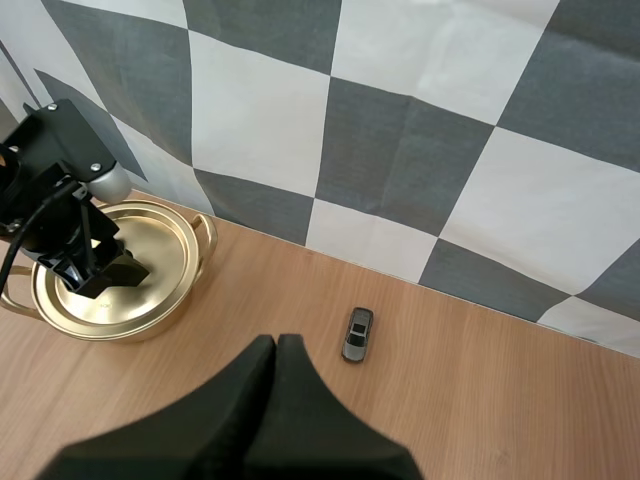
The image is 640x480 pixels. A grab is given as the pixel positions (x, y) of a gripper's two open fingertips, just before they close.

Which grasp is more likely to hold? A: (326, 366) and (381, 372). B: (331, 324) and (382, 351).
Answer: B

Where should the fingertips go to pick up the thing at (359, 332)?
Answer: [[337, 331], [376, 341]]

